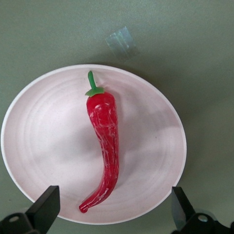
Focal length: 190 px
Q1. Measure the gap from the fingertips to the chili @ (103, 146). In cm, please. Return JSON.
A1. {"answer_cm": 4.6}

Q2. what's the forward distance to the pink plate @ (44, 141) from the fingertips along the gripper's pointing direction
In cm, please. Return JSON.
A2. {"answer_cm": 5.2}

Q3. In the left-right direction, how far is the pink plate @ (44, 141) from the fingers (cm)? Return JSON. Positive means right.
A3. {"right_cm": -8.5}

